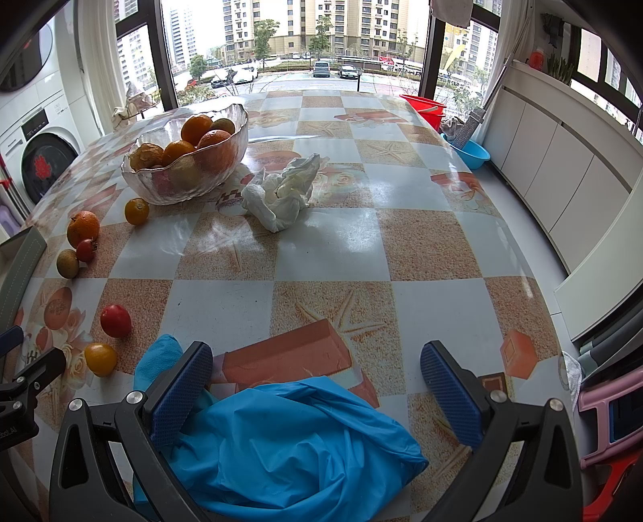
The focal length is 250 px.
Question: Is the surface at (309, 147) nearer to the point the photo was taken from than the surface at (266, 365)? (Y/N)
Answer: N

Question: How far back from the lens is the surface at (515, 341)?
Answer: 106 millimeters

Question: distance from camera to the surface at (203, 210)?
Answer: 177 millimeters

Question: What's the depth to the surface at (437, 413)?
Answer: 92 millimeters

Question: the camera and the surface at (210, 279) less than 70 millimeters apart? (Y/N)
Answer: N

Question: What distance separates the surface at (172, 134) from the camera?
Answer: 200 millimeters

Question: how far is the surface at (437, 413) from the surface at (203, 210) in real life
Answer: 203 millimeters

